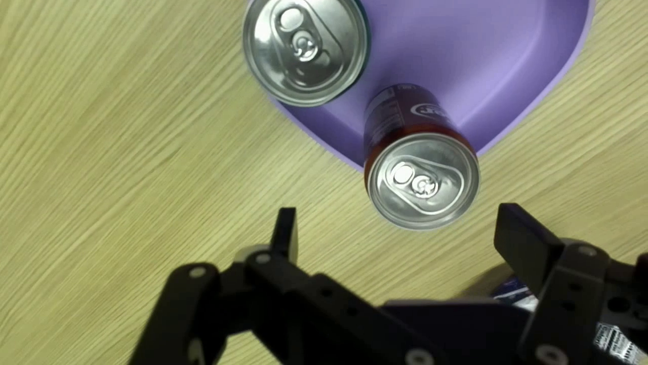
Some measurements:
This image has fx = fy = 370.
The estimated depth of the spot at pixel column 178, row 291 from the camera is 9.7 cm.
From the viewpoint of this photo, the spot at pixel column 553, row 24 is 23.6 cm away.
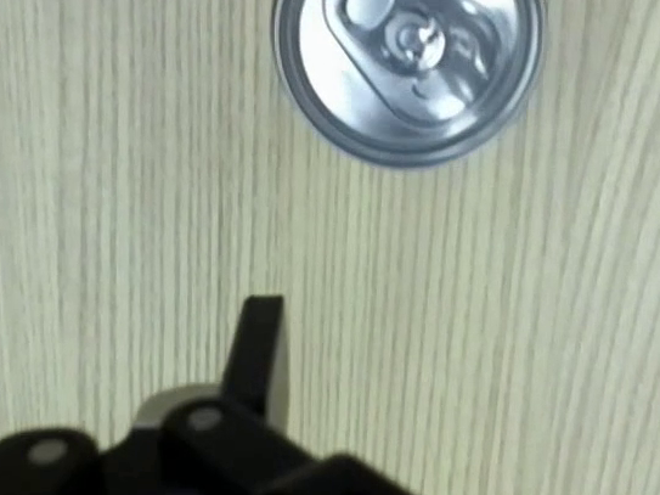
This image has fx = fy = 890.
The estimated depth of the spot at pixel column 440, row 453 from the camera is 32.6 cm.
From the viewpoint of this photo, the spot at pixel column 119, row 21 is 27.8 cm away.
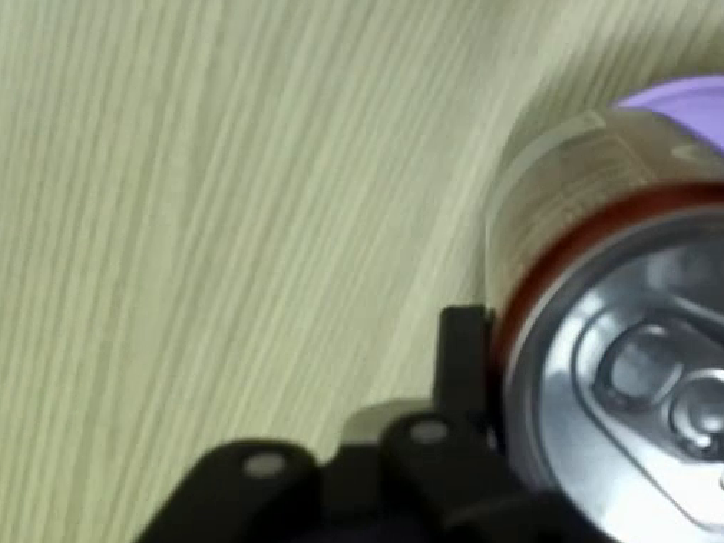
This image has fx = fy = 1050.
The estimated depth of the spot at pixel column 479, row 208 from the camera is 36.2 cm.
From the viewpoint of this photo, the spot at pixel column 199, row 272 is 38.7 cm away.
